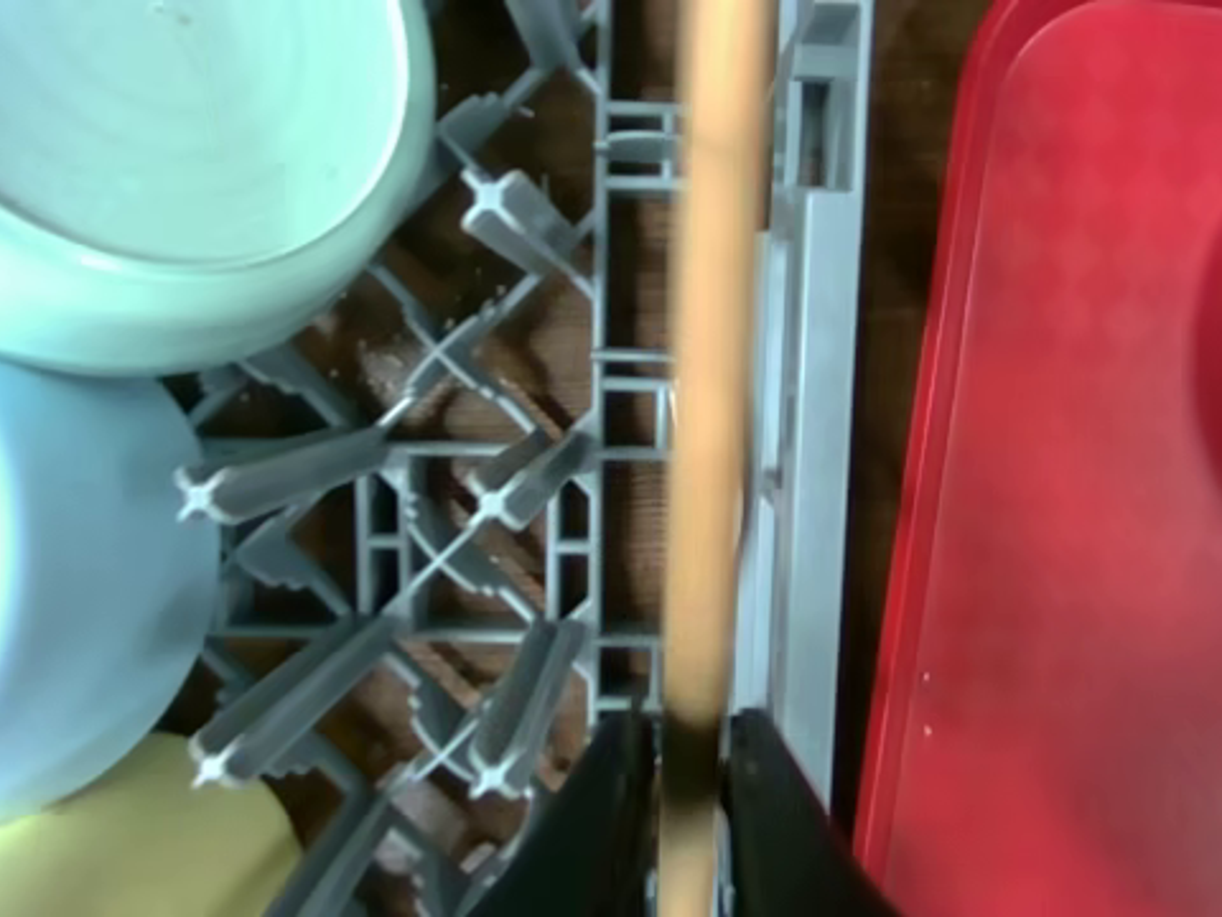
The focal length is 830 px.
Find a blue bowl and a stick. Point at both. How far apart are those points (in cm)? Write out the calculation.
Blue bowl: at (6, 587), depth ~ 14.5 cm
Stick: at (719, 383), depth ~ 7.7 cm
Difference across the image ~ 12.8 cm
Depth difference = 14.5 - 7.7 = 6.8 cm
Straight-line distance = sqrt(difference across the image**2 + depth difference**2) = sqrt(12.8**2 + 6.8**2) = 14.5 cm
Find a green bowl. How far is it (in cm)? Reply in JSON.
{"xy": [159, 154], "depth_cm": 13.3}
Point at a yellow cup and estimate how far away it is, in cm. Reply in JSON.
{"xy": [159, 854], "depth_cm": 18.0}
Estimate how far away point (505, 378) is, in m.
0.232
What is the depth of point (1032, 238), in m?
0.231
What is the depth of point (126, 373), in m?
0.165
